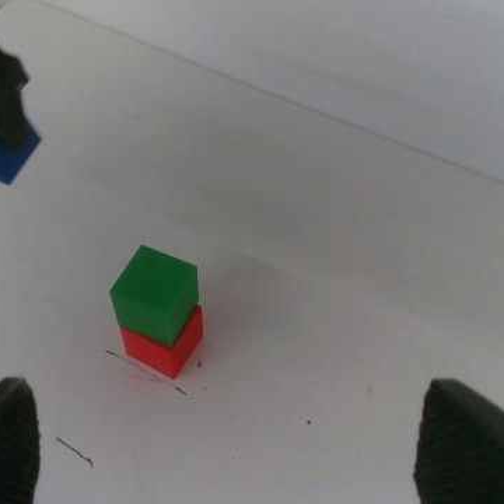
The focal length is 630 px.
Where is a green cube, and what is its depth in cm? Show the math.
Pixel: (154, 291)
Edges: (137, 333), (171, 257)
Apparent span = √((171 - 137)² + (333 - 257)²) = 83 px
Actual span ≈ 6.8 cm
Distance = focal length · actual span / apparent span = 630 · 6.8 / 83 = 51.6 cm
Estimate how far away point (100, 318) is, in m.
0.578
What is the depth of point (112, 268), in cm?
61.1
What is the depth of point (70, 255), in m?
0.622
